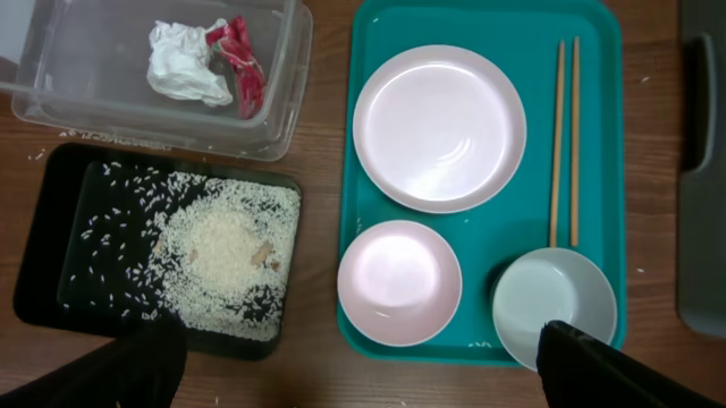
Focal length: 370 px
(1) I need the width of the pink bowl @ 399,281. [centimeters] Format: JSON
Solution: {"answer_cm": 12.0}
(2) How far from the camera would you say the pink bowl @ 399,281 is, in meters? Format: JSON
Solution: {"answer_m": 0.390}
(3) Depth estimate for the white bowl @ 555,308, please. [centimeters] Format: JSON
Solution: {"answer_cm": 39.1}
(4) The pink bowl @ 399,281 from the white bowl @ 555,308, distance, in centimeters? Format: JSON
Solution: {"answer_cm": 16.9}
